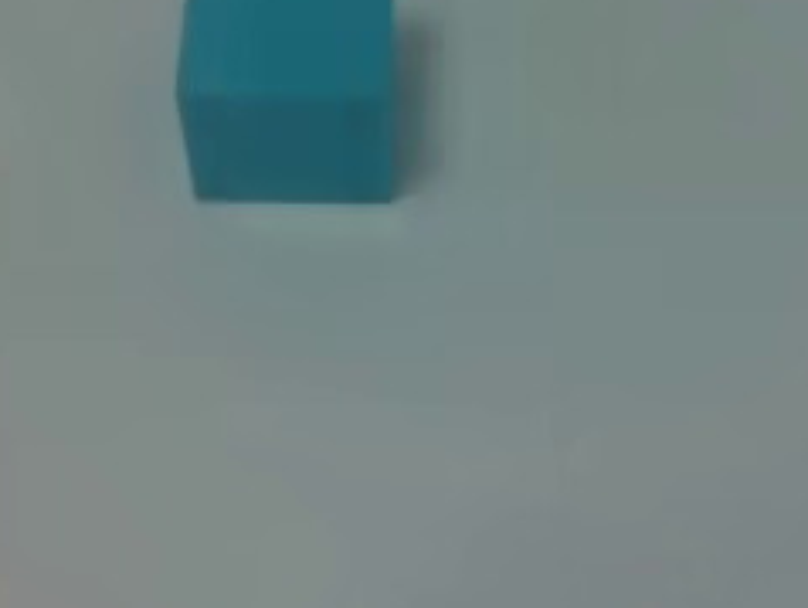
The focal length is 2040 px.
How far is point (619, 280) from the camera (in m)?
0.38
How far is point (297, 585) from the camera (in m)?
0.34
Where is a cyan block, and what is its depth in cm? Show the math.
Position in the image: (283, 86)
Opposite edges: (181, 66), (392, 66)
Apparent span = 392 - 181 = 211 px
Real span ≈ 3.7 cm
Distance from the camera = focal length × real span / apparent span = 2040 × 3.7 / 211 = 35.8 cm
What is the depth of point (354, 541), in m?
0.34
